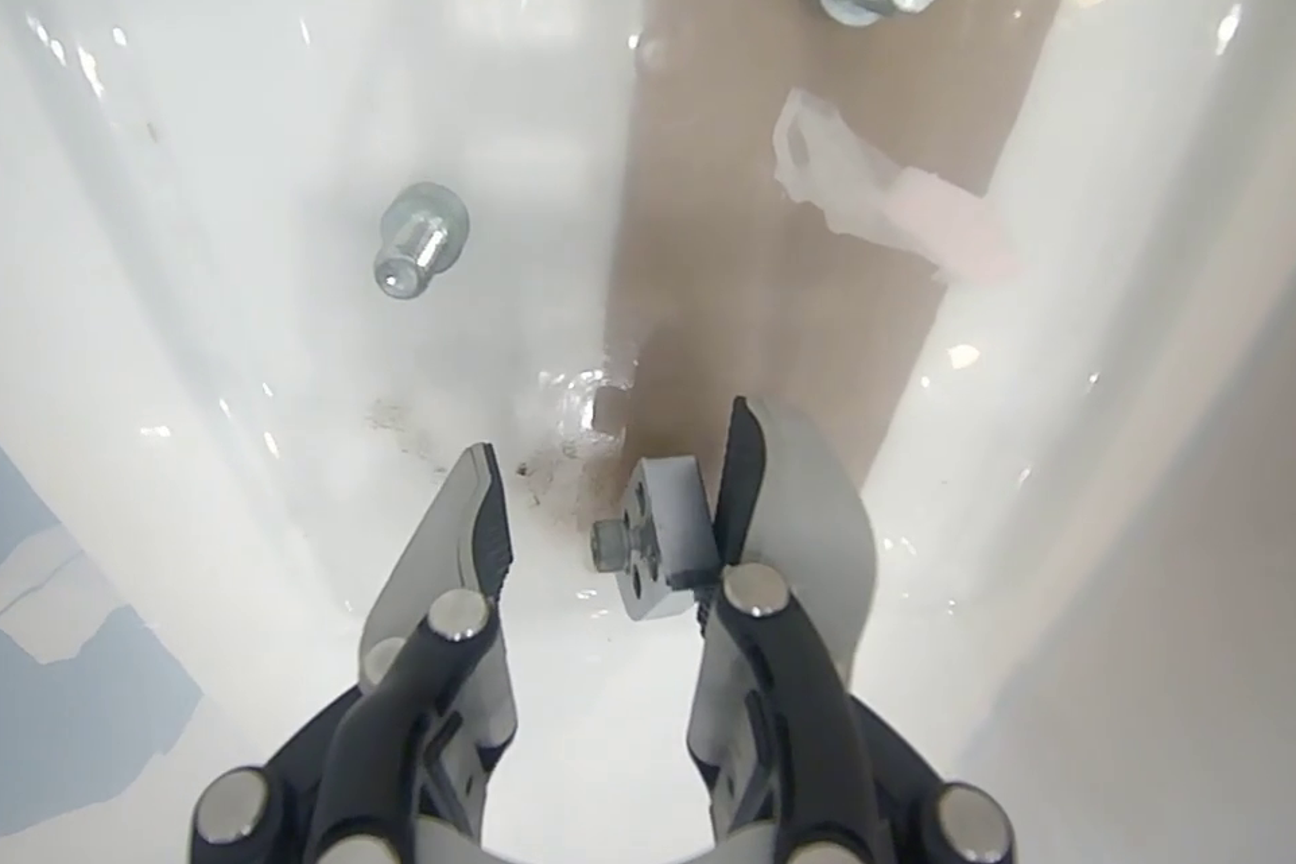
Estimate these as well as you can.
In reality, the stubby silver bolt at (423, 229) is 14 mm wide.
